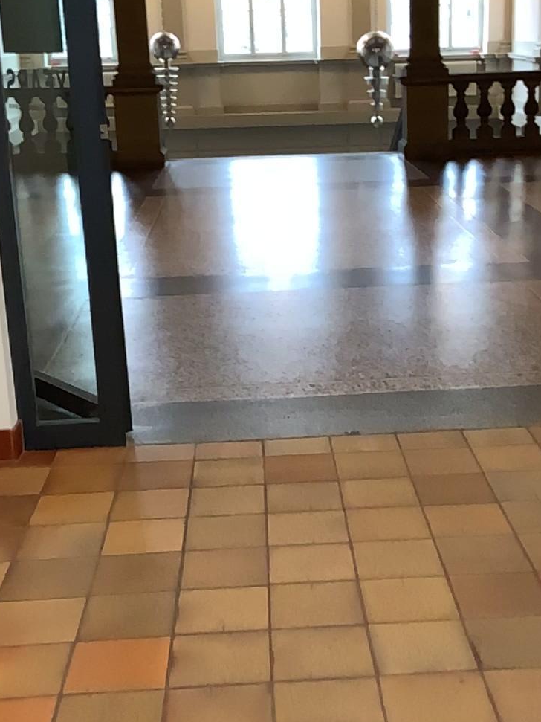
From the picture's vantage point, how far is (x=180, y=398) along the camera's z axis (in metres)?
4.88

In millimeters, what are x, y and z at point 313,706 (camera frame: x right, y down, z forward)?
(101, 796, 2742)

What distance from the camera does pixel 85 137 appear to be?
431 centimetres

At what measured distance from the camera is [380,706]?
2.73 meters

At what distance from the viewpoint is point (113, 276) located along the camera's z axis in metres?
4.32

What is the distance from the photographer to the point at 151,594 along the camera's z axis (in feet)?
10.8

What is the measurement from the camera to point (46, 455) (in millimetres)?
4325

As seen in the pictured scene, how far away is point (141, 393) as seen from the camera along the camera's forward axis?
4936 millimetres

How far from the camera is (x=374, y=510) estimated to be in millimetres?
3787

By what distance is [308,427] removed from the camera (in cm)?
457
